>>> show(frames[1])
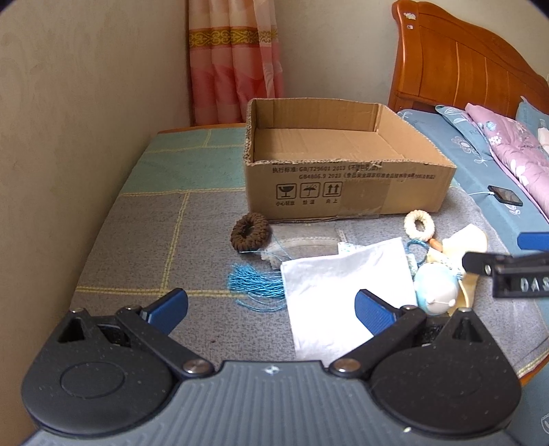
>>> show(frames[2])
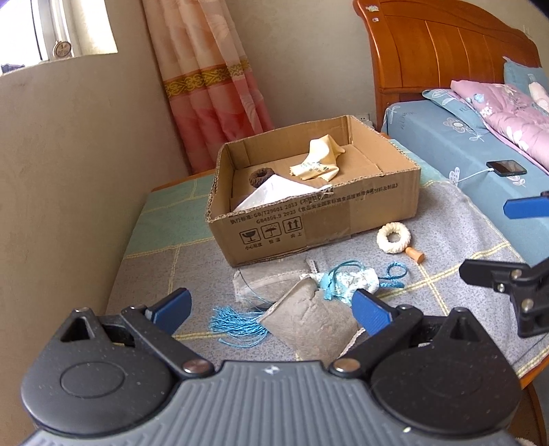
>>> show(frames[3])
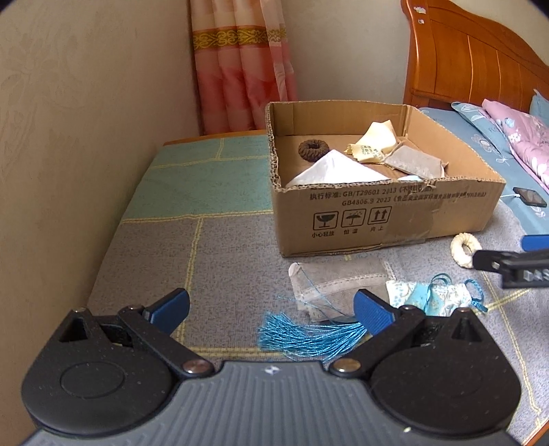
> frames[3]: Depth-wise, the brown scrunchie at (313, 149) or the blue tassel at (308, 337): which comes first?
The blue tassel.
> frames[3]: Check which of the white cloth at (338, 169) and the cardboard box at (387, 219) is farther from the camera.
The white cloth.
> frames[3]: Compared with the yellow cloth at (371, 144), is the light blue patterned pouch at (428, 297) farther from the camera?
No.
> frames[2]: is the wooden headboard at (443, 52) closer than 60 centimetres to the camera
No.
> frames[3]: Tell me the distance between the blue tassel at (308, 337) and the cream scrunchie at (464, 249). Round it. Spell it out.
Twenty centimetres.
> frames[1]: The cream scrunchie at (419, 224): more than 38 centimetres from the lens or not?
No.
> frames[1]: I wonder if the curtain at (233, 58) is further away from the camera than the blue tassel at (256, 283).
Yes.
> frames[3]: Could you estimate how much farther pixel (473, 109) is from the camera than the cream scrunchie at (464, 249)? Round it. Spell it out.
Fifty-seven centimetres.
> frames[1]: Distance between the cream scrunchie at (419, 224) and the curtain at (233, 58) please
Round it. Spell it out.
Seventy-six centimetres.
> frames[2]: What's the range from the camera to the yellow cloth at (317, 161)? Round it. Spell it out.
Thirty-nine centimetres.
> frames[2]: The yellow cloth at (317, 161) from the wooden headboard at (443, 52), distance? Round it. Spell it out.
One hundred twenty-seven centimetres.
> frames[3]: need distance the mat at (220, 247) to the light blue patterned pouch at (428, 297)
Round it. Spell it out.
Twenty centimetres.
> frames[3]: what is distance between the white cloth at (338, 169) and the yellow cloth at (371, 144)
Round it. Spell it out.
Ten centimetres.
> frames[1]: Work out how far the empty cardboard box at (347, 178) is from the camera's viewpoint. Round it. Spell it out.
Twenty-five centimetres.
